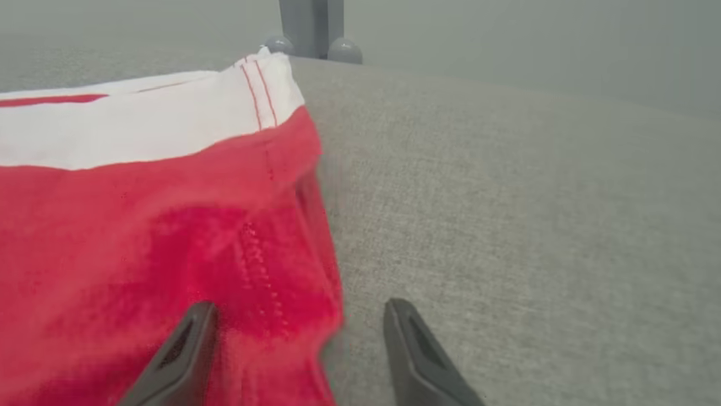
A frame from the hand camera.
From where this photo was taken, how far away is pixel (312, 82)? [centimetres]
Approximately 19.2 centimetres

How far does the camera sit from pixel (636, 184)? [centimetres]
Approximately 14.5 centimetres

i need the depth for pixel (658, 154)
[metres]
Approximately 0.159 metres

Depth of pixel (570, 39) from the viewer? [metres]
Approximately 0.432 metres

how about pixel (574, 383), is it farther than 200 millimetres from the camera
Nope

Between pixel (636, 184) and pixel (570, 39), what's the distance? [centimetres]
Approximately 33.4 centimetres

